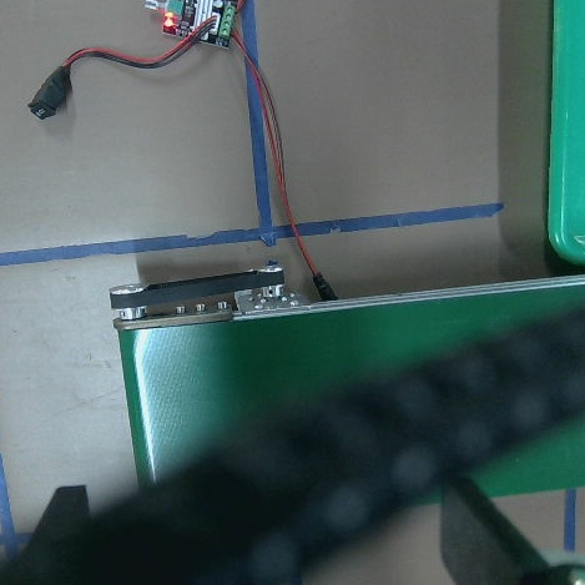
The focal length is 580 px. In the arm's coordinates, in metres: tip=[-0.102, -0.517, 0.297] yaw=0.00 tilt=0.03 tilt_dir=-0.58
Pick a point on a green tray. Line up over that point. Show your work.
Green tray: at (580, 95)
Where the gripper would land: (228, 329)
Error right in the picture ≈ 0.270 m
Error up in the picture ≈ 0.161 m
Picture right, in the arm's axes = (cos(yaw), sin(yaw)) = (cos(0.00), sin(0.00)) = (1.000, 0.000)
Picture up, in the arm's axes = (-sin(yaw), cos(yaw)) = (0.000, 1.000)
Move = error right × picture right + error up × picture up = 0.270 × (1.000, 0.000) + 0.161 × (0.000, 1.000) = (0.270, 0.161) m
New position = tip + move = (-0.102, -0.517) + (0.270, 0.161) = (0.168, -0.356) m
Length of the move = √(0.270² + 0.161²) = 0.314 m
Lined up before the move (within 0.02 m)? 0.314 ≥ 0.02, so no
